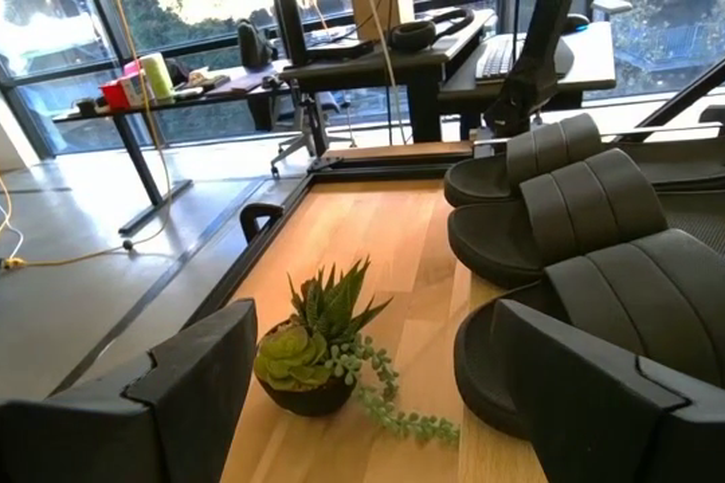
Given that the black slide seen at (712, 163) won't move, must the small potted plant seen at (316, 353) go left or right to reach it? right
In image coordinates, must the black slide seen at (712, 163) move up or down to reach the small potted plant seen at (316, 353)? down
Does moving the gripper forward 13 centimetres result in the fingertips passing the black slide seen at (712, 163)? Yes or no? No
